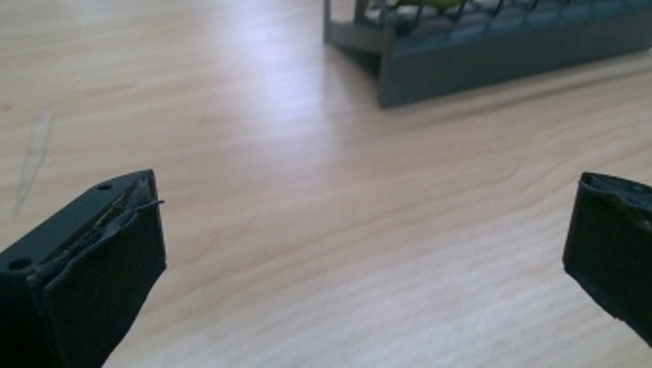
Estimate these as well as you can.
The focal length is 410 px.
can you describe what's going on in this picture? a gripper with two dark fingers is held open over a light wood-grain surface. at the top right there's part of a dark grey rack or basket with something yellow-green in it. the view is a bit blurry and nothing is between the fingers.
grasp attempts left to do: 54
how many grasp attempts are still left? 54 grasp attempts
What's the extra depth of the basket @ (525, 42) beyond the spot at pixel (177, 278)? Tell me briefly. 7.7 cm.
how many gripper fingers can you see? there are two gripper fingers in view.
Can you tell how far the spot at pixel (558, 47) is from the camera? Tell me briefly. Somewhere near 26.9 cm.
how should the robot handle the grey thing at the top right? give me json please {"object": "dark grey rack or basket", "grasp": "pinch the rim or a side wall", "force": "gentle", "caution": "keep it level so the contents don't spill"}
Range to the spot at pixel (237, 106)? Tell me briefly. About 25.3 cm from the camera.
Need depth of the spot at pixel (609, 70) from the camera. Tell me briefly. Depth: 28.8 cm.
